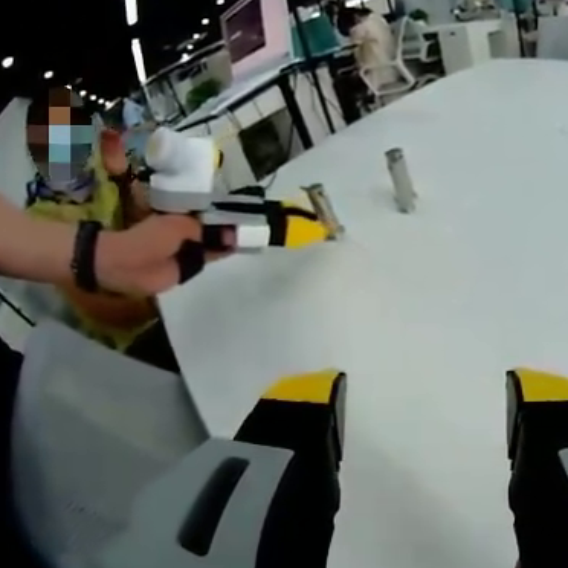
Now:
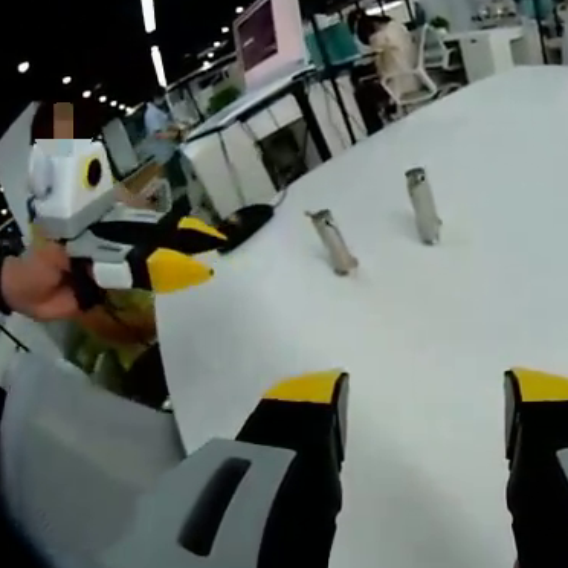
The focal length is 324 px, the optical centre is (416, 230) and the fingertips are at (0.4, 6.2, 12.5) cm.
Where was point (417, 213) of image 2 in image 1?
[396, 187]
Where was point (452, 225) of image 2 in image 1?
[428, 198]
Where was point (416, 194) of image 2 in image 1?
[394, 171]
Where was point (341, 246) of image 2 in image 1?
[330, 214]
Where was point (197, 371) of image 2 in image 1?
[205, 338]
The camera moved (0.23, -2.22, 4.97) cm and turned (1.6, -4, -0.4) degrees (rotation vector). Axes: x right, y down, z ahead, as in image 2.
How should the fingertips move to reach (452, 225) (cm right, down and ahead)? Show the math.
Match in image 1: (428, 198)
Lens distortion: small
Without the rotation = (428, 198) rotated by (-1.6, 4, 0.4) degrees = (451, 207)
Disparity in y = 207 - 225 = -18 px
Pixels from centre = 207 - 230 = -23 px
Depth = (focal length * move down - pixels from centre * move ahead) / disparity = (324 * (-2.22) - (-23) * 4.97) / (-18) = (-719.28 - (-114.31)) / (-18) = -604.97 / (-18) = 33.6 cm
Right of the camera = (x - centre x) * depth / focal length = (452 - 416) * 33.6 / 324 = 3.7 cm
Down from the camera = (y - centre y) * depth / focal length = (225 - 230) * 33.6 / 324 = -0.5 cm
Offset = (right, down, depth) - fingertips = (3.7, -0.5, 33.6) - (0.4, 6.2, 12.5) = (3.3, -6.7, 21.1) cm
Between the fingers? no
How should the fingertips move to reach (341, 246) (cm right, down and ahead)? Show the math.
Match in image 1: (330, 214)
Lens distortion: small
Without the rotation = (330, 214) rotated by (-1.6, 4, 0.4) degrees = (354, 223)
Disparity in y = 223 - 246 = -23 px
Pixels from centre = 223 - 230 = -7 px
Depth = (focal length * move down - pixels from centre * move ahead) / disparity = (324 * (-2.22) - (-7) * 4.97) / (-23) = (-719.28 - (-34.79)) / (-23) = -684.49 / (-23) = 29.8 cm
Right of the camera: about -7.1 cm
Down from the camera: about 1.5 cm
Offset = (right, down, depth) - fingertips = (-7.1, 1.5, 29.8) - (0.4, 6.2, 12.5) = (-7.5, -4.7, 17.3) cm
Between the fingers? no
